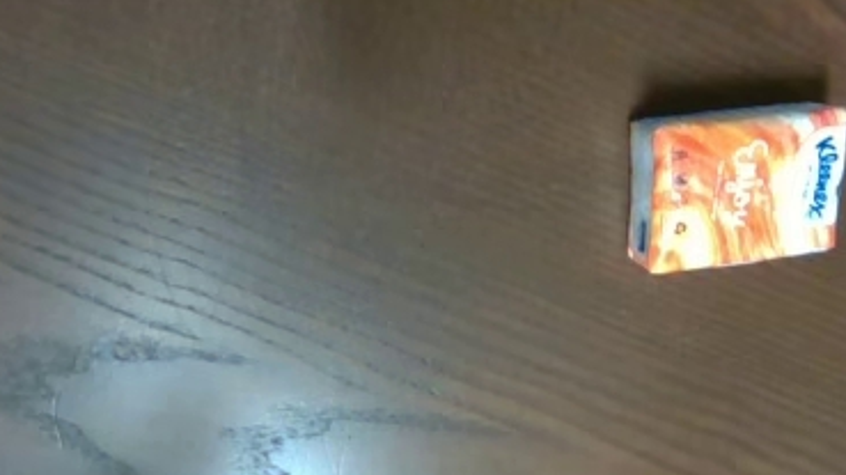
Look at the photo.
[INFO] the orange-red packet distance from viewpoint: 25.7 cm.
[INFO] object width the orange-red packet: 5.4 cm.
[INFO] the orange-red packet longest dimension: 7.6 cm.
